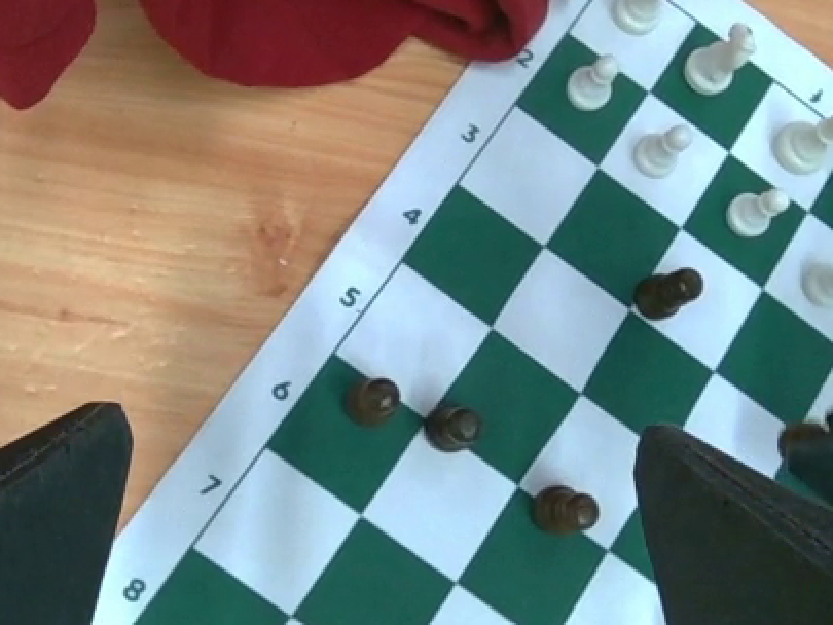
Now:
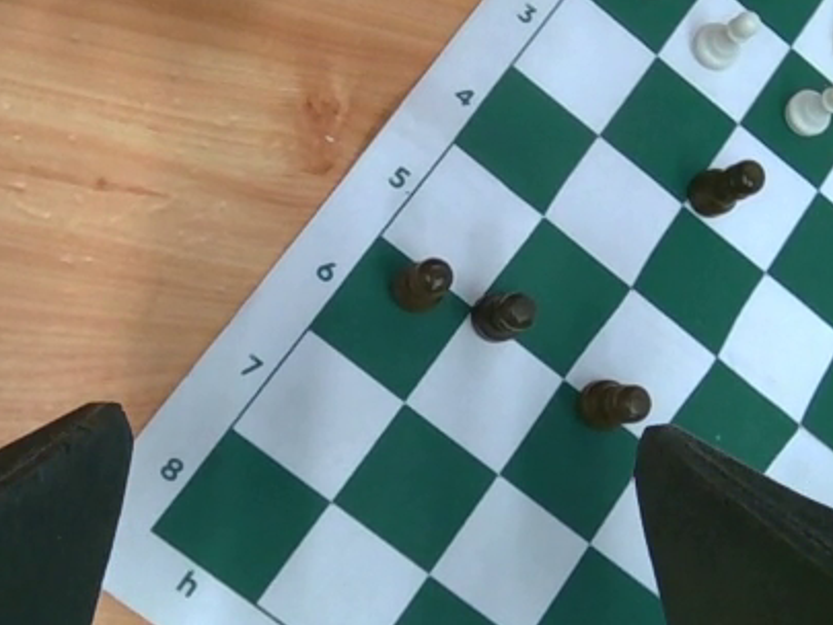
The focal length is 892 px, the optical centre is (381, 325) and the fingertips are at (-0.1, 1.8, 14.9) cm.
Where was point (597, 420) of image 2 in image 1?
[550, 526]
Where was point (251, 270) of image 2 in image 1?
[210, 391]
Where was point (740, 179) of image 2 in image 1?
[679, 285]
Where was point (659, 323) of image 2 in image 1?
[609, 427]
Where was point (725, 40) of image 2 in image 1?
[661, 151]
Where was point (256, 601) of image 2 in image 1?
out of view
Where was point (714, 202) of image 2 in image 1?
[659, 307]
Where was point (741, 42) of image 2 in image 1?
[677, 152]
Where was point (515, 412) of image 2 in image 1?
[470, 520]
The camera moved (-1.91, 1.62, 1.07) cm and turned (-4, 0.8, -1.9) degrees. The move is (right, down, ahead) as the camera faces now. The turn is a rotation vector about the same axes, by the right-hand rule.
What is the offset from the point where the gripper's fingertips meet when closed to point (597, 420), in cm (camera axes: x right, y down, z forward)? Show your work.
Match in image 1: (550, 526)
Lens distortion: small
Corrected for the turn = (550, 526) rotated by (4, -0.8, 1.9) degrees = (529, 466)
Parallax in x = 529 − 597 = -68 px
Pixels from centre = 529 − 381 = 148 px
Depth = (focal length × move right − pixels from centre × move ahead) / parallax = (892 × (-1.91) − 148 × 1.07) / (-68) = (-1703.72 − 158.36) / (-68) = -1862.08 / (-68) = 27.4 cm
Right of the camera = (x − centre x) × depth / focal length = (597 − 381) × 27.4 / 892 = 6.6 cm
Down from the camera = (y − centre y) × depth / focal length = (420 − 325) × 27.4 / 892 = 2.9 cm
From the fingertips = (right, down, depth) − fingertips = (6.6, 2.9, 27.4) − (-0.1, 1.8, 14.9) = (6.7, 1.1, 12.5) cm
Between the fingers? no
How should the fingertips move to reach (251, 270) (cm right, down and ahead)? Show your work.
Match in image 1: (210, 391)
Lens distortion: small
Corrected for the turn = (210, 391) rotated by (4, -0.8, 1.9) degrees = (196, 323)
Parallax in x = 196 − 251 = -55 px
Pixels from centre = 196 − 381 = -185 px
Depth = (focal length × move right − pixels from centre × move ahead) / parallax = (892 × (-1.91) − (-185) × 1.07) / (-55) = (-1703.72 − (-197.95)) / (-55) = -1505.77 / (-55) = 27.4 cm
Right of the camera = (x − centre x) × depth / focal length = (251 − 381) × 27.4 / 892 = -4.0 cm
Down from the camera = (y − centre y) × depth / focal length = (270 − 325) × 27.4 / 892 = -1.7 cm
From the fingertips = (right, down, depth) − fingertips = (-4.0, -1.7, 27.4) − (-0.1, 1.8, 14.9) = (-3.9, -3.5, 12.5) cm
Between the fingers? no
